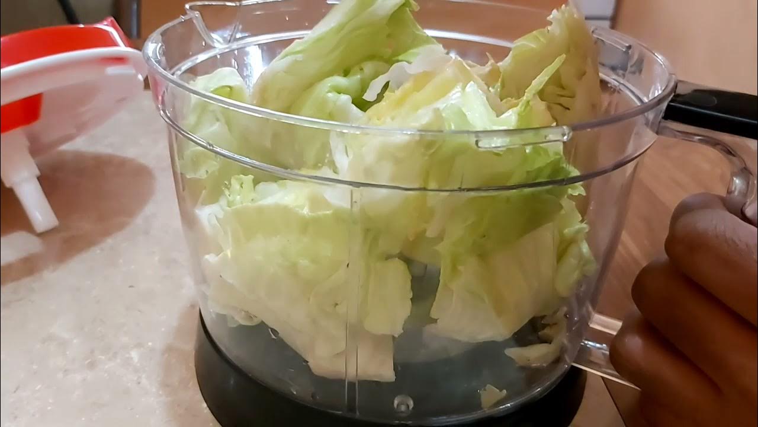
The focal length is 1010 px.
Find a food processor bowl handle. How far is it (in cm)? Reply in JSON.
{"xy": [706, 129], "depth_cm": 33.5}
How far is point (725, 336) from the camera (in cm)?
32.4
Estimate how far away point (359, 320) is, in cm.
34.4
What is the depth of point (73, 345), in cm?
42.7
